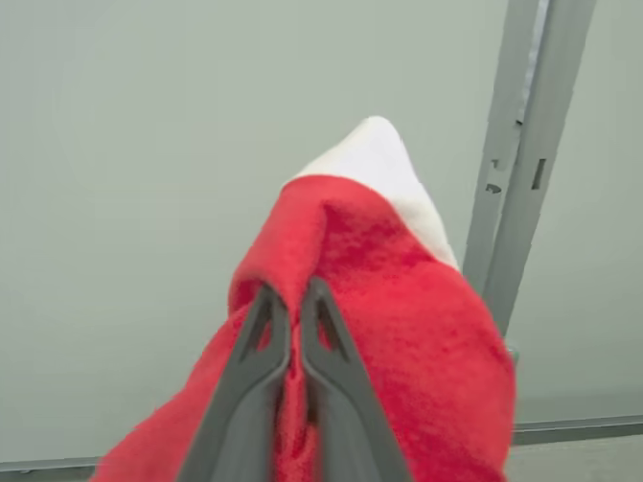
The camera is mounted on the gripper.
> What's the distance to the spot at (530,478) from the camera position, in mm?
332 millimetres
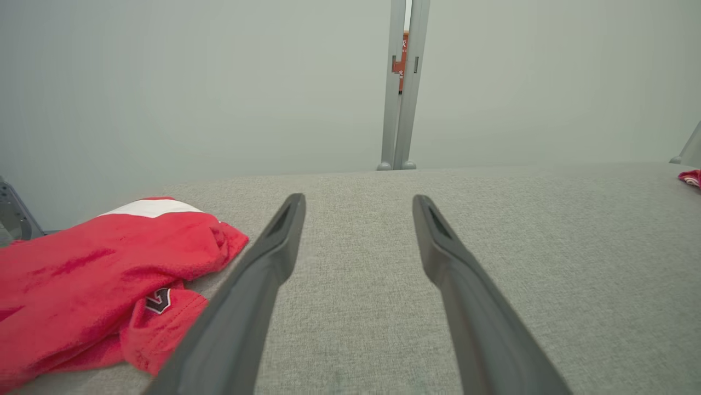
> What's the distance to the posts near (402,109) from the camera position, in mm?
661 millimetres
